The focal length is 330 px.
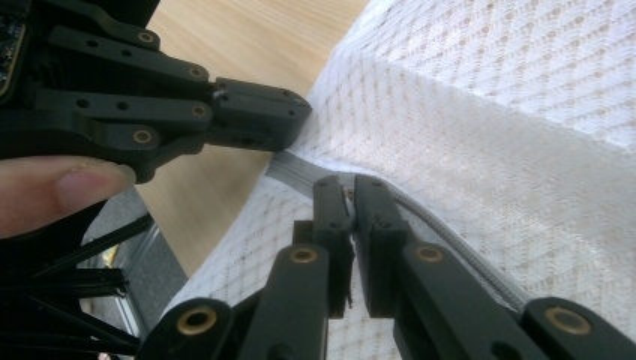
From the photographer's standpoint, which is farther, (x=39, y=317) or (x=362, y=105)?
(x=39, y=317)

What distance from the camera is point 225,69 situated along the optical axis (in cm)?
19.5

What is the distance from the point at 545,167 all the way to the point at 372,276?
6.7 cm

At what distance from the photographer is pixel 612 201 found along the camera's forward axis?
0.293 ft

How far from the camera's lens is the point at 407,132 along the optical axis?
0.12 m

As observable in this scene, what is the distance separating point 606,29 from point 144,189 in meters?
0.23

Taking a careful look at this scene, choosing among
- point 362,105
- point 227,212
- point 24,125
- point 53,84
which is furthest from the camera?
point 227,212

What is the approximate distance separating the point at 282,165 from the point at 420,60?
0.07m

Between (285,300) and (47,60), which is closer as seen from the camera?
(285,300)

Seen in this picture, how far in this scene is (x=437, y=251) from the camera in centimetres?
6.9

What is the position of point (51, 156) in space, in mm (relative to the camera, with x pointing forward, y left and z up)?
(87, 71, 6)

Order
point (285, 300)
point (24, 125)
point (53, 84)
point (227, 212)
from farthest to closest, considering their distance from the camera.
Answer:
point (227, 212) > point (53, 84) > point (24, 125) > point (285, 300)

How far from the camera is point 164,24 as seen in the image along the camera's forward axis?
24.4 cm

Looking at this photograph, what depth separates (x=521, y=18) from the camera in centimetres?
10.7

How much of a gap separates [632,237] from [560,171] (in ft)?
0.08

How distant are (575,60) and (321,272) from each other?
10.1 centimetres

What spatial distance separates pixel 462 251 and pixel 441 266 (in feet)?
0.14

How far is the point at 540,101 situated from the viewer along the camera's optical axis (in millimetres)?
102

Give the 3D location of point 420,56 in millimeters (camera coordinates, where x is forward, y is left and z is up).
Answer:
(127, -40, 48)

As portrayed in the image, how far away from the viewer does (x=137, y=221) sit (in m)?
1.26

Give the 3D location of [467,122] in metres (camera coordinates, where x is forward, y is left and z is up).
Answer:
(0.113, -0.052, 0.020)

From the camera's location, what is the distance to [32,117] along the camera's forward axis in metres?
0.08

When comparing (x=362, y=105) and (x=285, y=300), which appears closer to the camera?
(x=285, y=300)
